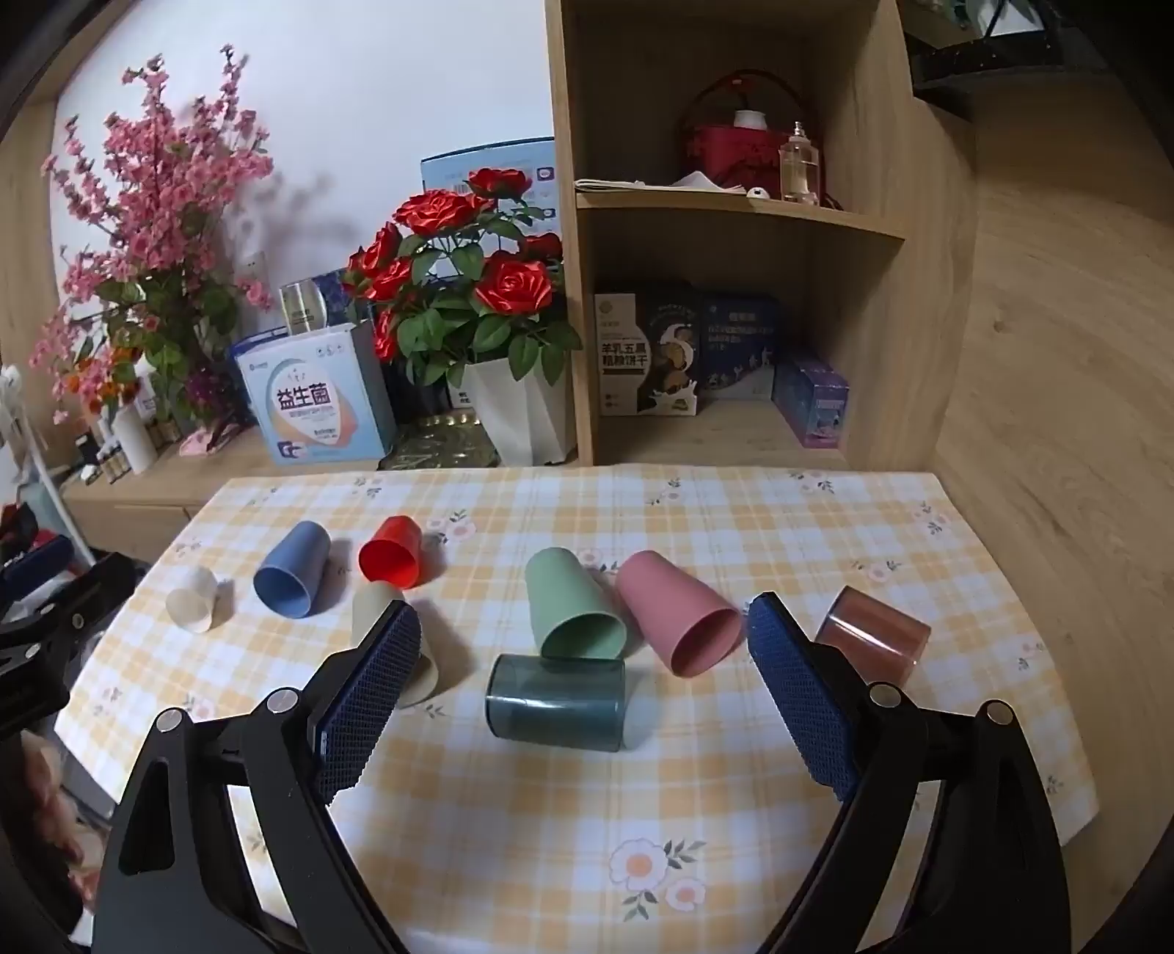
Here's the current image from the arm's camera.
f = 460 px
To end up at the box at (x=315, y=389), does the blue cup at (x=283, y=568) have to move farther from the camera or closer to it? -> Farther.
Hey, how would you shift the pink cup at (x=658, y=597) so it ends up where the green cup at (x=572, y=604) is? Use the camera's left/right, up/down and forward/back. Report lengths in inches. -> 2.6 inches to the left / 0.0 inches down / 0.5 inches back.
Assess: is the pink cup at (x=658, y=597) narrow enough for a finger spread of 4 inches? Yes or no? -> Yes.
